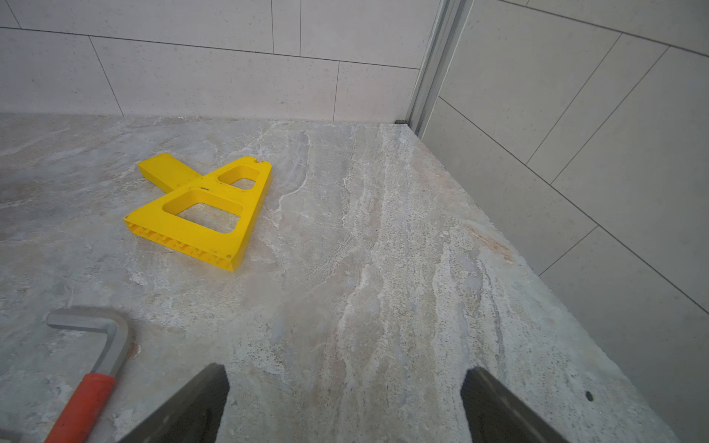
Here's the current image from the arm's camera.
In the wrist camera frame, the gripper points at the red hex key seen at (82, 402) by going down.
Projected onto the approach axis, the distance from the fingertips to the red hex key seen at (82, 402) comes to 1.3 cm.
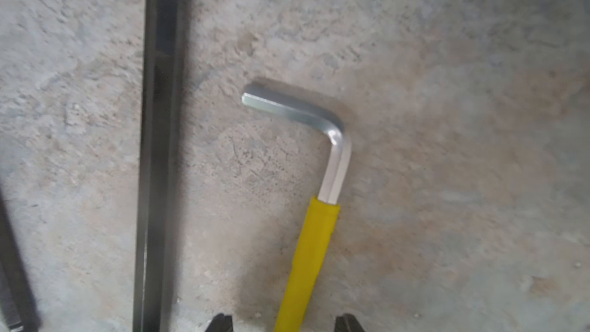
In the wrist camera frame, the gripper points at the black hex key seen at (158, 156) by going up.
Projected onto the approach axis, the distance from the fingertips to the black hex key seen at (158, 156) comes to 1.9 cm.
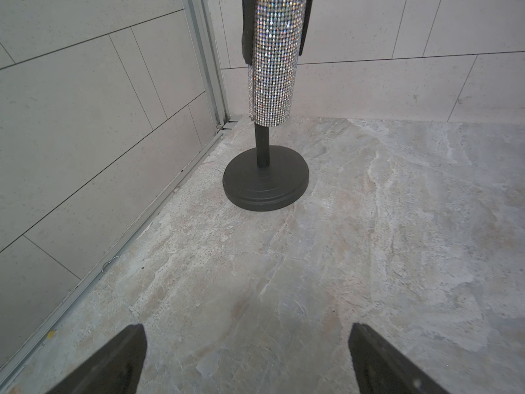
In the wrist camera frame, the gripper points at the microphone seen at (271, 60) by going up.
Projected onto the approach axis, the distance from the fingertips to the microphone seen at (271, 60) comes to 11.9 cm.
